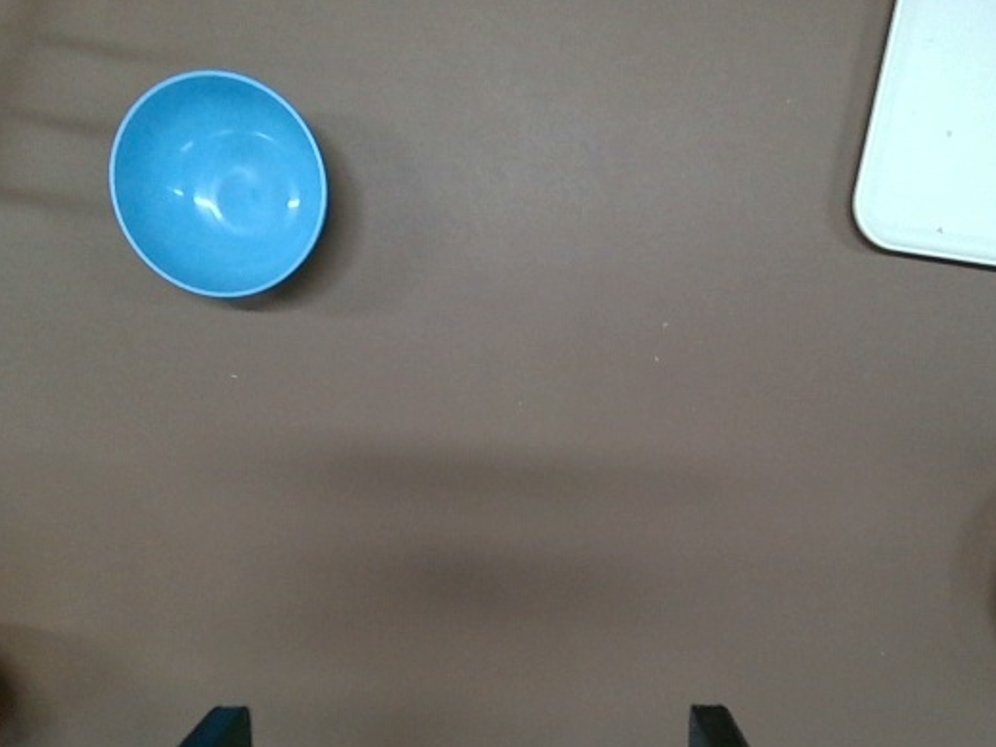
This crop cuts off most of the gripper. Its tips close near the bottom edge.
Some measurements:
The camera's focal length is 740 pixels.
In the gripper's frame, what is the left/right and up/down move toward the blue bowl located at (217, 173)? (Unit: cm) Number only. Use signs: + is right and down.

(-19.1, -21.1)

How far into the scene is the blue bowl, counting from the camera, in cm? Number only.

49.1

